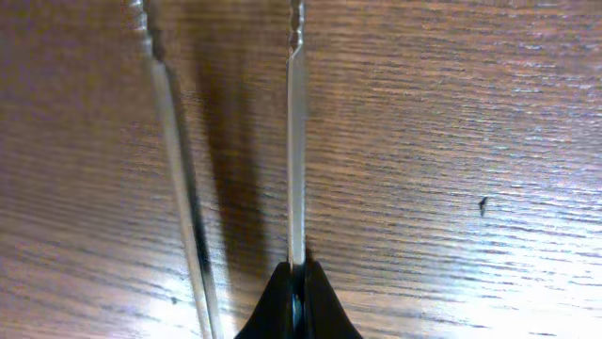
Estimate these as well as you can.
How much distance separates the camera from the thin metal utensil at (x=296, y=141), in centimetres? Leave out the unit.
9
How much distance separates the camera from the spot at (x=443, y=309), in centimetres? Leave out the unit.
10
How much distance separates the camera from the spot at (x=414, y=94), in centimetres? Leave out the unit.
9
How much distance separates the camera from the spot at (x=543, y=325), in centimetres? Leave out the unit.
10
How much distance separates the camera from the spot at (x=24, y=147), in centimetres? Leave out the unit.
10
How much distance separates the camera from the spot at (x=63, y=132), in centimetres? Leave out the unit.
10
